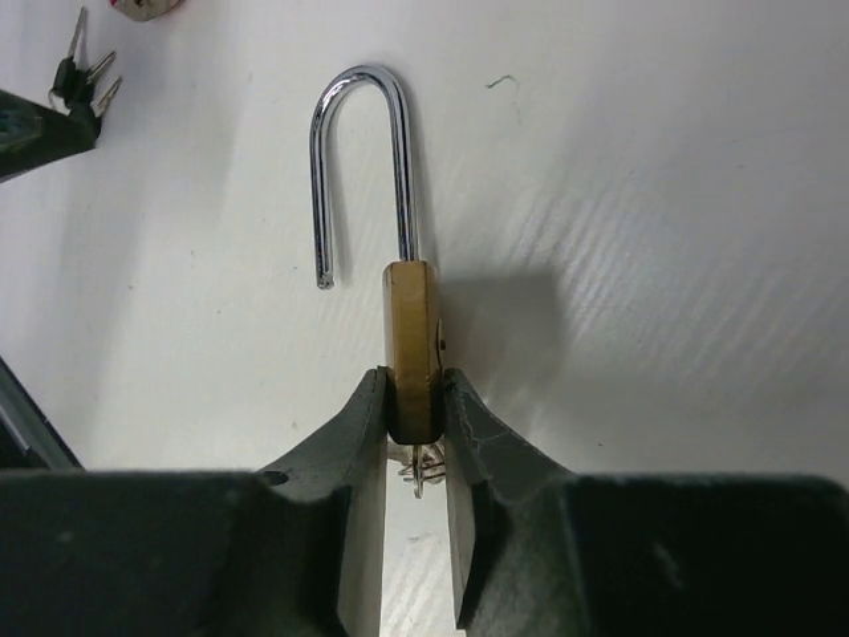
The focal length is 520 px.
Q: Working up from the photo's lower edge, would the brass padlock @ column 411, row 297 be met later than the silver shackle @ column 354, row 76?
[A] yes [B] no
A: [B] no
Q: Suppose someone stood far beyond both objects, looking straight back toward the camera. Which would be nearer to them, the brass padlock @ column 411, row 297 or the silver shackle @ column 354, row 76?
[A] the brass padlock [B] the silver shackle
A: [B] the silver shackle
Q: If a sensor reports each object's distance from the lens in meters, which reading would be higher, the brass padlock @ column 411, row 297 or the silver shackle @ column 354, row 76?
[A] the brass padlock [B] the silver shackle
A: [B] the silver shackle
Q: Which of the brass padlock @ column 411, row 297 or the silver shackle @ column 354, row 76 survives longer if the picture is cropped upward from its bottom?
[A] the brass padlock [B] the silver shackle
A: [B] the silver shackle
